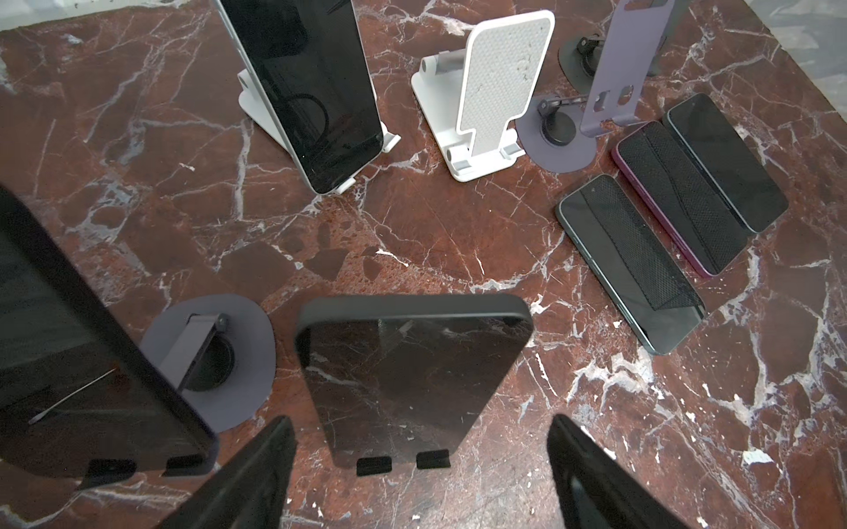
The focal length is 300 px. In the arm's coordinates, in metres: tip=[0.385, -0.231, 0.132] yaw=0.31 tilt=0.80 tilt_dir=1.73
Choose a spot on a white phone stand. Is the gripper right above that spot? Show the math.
White phone stand: at (472, 85)
Spot straight below the gripper: (407, 418)
Gap right in the image: about 0.044 m
Gap up in the image: about 0.190 m
Image right, in the arm's axes = (cos(yaw), sin(yaw)) = (cos(0.31), sin(0.31)) = (0.952, 0.305)
Image up, in the arm's axes = (-sin(yaw), cos(yaw)) = (-0.305, 0.952)
Move = gap right * image right + gap up * image up = 0.044 * (0.952, 0.305) + 0.190 * (-0.305, 0.952) = (-0.016, 0.194) m
New position = tip + move = (0.385, -0.231) + (-0.016, 0.194) = (0.369, -0.037) m
Distance to move = sqrt((-0.016)^2 + 0.194^2) = 0.195 m
Lined up (within 0.02 m)? 0.195 >= 0.02, so no
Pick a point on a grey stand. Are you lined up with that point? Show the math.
Grey stand: at (207, 342)
Spot straight below the gripper: (407, 418)
Gap right in the image: about -0.115 m
Gap up in the image: about 0.034 m
Image right, in the arm's axes = (cos(yaw), sin(yaw)) = (cos(0.31), sin(0.31)) = (0.952, 0.305)
Image up, in the arm's axes = (-sin(yaw), cos(yaw)) = (-0.305, 0.952)
Move = gap right * image right + gap up * image up = -0.115 * (0.952, 0.305) + 0.034 * (-0.305, 0.952) = (-0.120, -0.003) m
New position = tip + move = (0.385, -0.231) + (-0.120, -0.003) = (0.265, -0.234) m
Distance to move = sqrt((-0.120)^2 + (-0.003)^2) = 0.120 m
Lined up (within 0.02 m)? 0.120 >= 0.02, so no
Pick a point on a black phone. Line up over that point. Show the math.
Black phone: at (298, 42)
Spot straight below the gripper: (407, 418)
Gap right in the image: about -0.062 m
Gap up in the image: about 0.175 m
Image right, in the arm's axes = (cos(yaw), sin(yaw)) = (cos(0.31), sin(0.31)) = (0.952, 0.305)
Image up, in the arm's axes = (-sin(yaw), cos(yaw)) = (-0.305, 0.952)
Move = gap right * image right + gap up * image up = -0.062 * (0.952, 0.305) + 0.175 * (-0.305, 0.952) = (-0.112, 0.148) m
New position = tip + move = (0.385, -0.231) + (-0.112, 0.148) = (0.273, -0.083) m
Distance to move = sqrt((-0.112)^2 + 0.148^2) = 0.186 m
Lined up before moving (within 0.02 m)? 0.186 >= 0.02, so no
